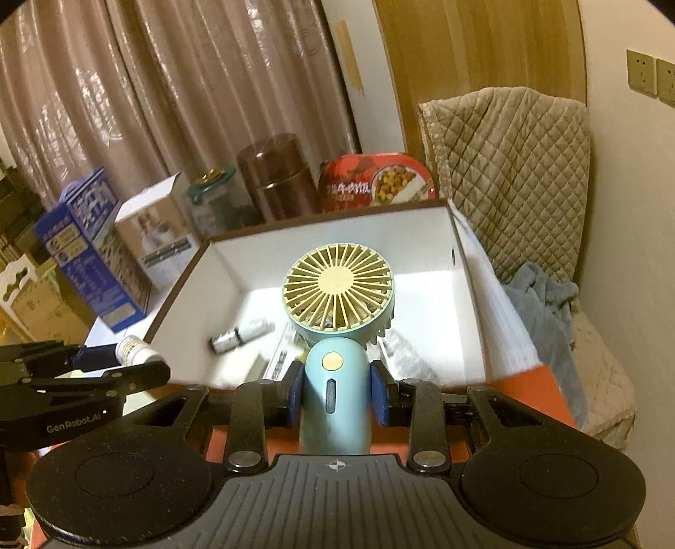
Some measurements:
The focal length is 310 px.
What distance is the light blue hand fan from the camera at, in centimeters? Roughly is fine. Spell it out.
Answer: Fifteen centimetres
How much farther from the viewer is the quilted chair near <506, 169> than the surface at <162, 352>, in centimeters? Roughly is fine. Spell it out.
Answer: Twenty centimetres
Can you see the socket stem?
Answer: No
